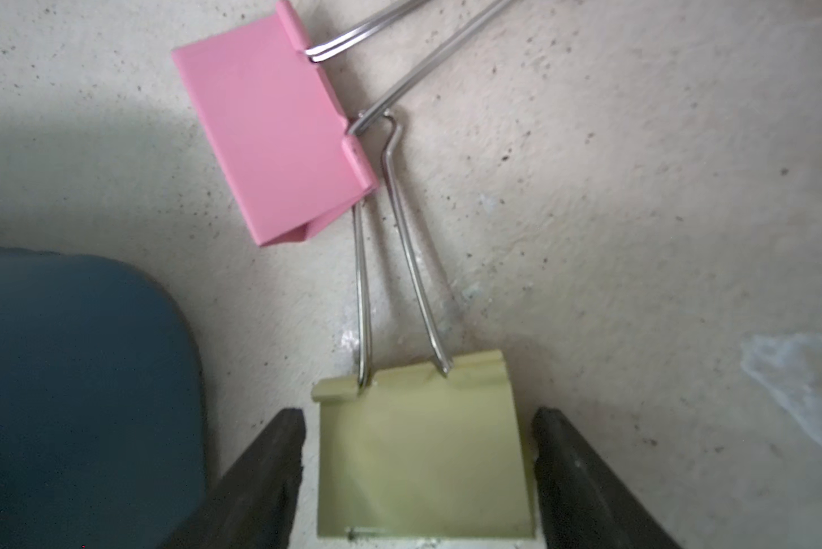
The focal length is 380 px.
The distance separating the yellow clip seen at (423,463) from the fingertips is 7mm.
